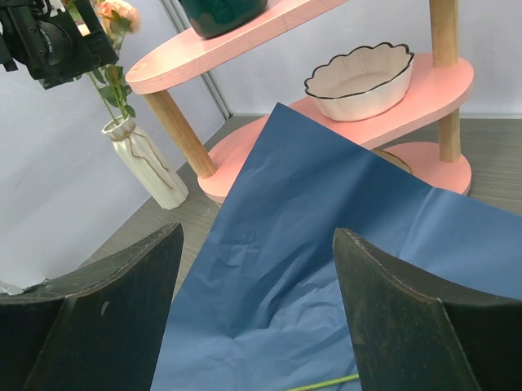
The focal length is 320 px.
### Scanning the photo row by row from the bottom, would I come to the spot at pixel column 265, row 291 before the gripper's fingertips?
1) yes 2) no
1) yes

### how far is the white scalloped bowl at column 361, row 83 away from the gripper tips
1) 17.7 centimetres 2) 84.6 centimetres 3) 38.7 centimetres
3) 38.7 centimetres

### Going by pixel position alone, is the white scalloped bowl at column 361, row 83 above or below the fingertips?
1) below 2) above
2) above

